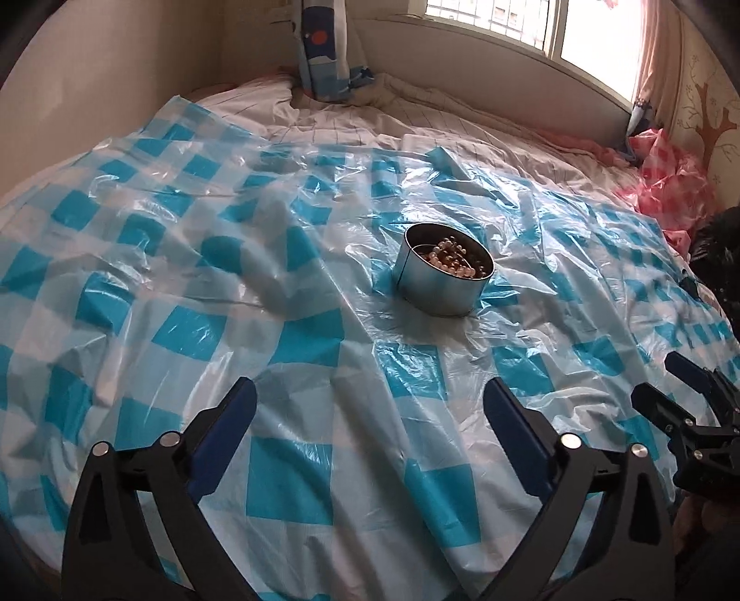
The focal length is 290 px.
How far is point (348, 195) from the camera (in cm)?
41.1
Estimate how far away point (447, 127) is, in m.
0.753
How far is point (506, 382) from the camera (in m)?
0.219
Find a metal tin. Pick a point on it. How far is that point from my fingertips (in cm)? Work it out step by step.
Where the fingertips would meet: pixel (367, 375), depth ≈ 13.1 cm
Metal tin: pixel (430, 289), depth ≈ 25.5 cm
Forward = object depth - fingertip depth = 25.5 - 13.1 = 12.4 cm
Right of the fingertips ≈ 5.7 cm
Down from the fingertips ≈ -4.6 cm
Total distance = √(forward² + right² + down²) = √(12.4² + 5.7² + (-4.6)²) = 14.4 cm
